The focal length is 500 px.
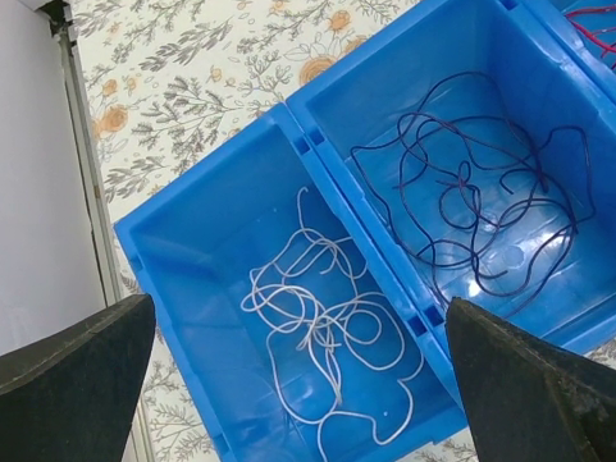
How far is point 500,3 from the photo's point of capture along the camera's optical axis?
309 mm

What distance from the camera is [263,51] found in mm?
487

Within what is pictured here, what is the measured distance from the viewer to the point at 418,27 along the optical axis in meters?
0.327

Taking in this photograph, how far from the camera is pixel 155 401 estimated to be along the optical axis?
44.5cm

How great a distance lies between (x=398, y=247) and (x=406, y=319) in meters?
0.042

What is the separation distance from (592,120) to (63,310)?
456 mm

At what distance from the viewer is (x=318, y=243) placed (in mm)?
421

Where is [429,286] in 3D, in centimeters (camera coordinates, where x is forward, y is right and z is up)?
(38.8, 9.4, -4.3)

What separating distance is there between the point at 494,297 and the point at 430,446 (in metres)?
0.121

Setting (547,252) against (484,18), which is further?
(547,252)

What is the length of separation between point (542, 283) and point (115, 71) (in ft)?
1.522

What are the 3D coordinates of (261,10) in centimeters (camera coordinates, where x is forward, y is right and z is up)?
(49.7, -4.5, 21.5)

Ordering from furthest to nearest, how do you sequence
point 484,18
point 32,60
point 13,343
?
1. point 32,60
2. point 13,343
3. point 484,18

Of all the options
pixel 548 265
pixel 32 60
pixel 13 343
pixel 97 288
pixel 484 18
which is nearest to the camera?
pixel 484 18

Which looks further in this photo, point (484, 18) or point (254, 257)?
point (254, 257)

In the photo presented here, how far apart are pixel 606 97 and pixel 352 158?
0.608 ft

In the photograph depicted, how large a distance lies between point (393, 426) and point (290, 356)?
99mm

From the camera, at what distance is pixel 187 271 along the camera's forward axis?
39.6cm

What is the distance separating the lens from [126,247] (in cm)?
35.3

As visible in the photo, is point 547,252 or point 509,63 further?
point 547,252

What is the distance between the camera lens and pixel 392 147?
0.415 m

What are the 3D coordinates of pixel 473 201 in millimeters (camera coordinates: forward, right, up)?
(380, 125, 22)

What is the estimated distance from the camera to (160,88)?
515 mm
